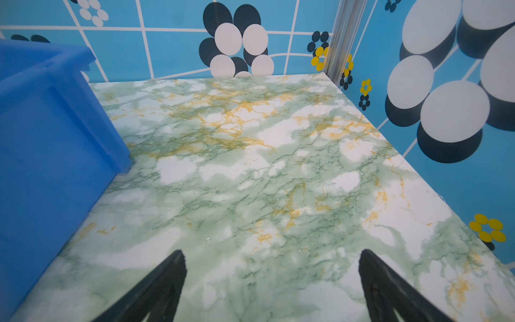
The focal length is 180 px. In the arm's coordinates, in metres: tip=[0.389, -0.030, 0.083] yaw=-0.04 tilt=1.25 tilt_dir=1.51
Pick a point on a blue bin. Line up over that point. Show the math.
Blue bin: pixel (65, 152)
Where the gripper would land: (259, 290)
Offset right in the image ≈ -0.161 m
Offset up in the image ≈ 0.073 m
Image right, in the arm's axes = (cos(yaw), sin(yaw)) = (cos(-0.04), sin(-0.04)) = (0.999, -0.040)
Image up, in the arm's axes = (-sin(yaw), cos(yaw)) = (0.040, 0.999)
Move = offset right × image right + offset up × image up = -0.161 × (0.999, -0.040) + 0.073 × (0.040, 0.999) = (-0.158, 0.079) m
New position = tip + move = (0.389, -0.030) + (-0.158, 0.079) = (0.231, 0.049) m
Distance to move = √((-0.158)² + 0.079²) = 0.177 m
Lined up to begin with (within 0.02 m)? 0.177 ≥ 0.02, so no
